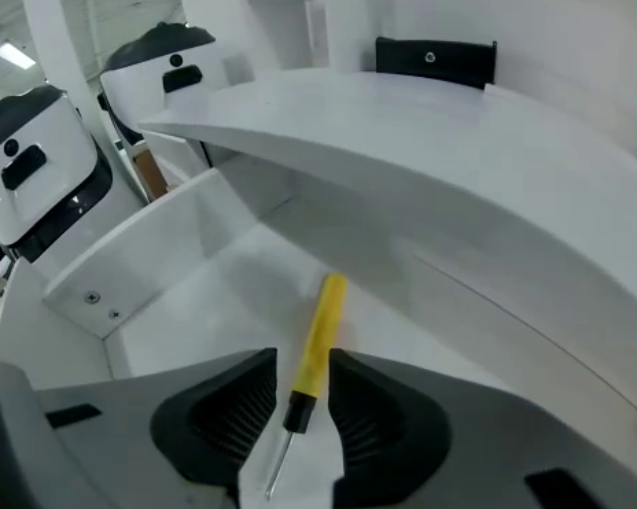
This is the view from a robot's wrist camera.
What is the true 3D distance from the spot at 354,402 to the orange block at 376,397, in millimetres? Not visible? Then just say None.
None
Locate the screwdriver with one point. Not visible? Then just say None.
316,325
